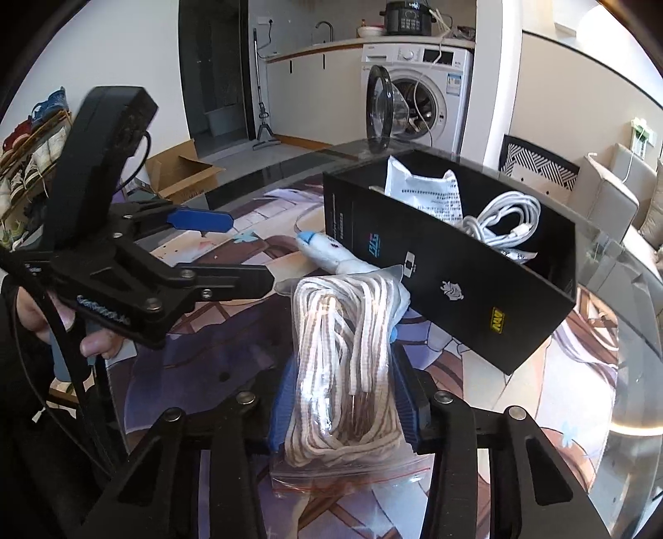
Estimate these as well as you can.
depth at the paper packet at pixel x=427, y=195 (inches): 7.0
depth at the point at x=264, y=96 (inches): 67.8
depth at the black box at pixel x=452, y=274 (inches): 5.2
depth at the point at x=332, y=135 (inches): 63.6
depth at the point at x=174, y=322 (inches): 3.3
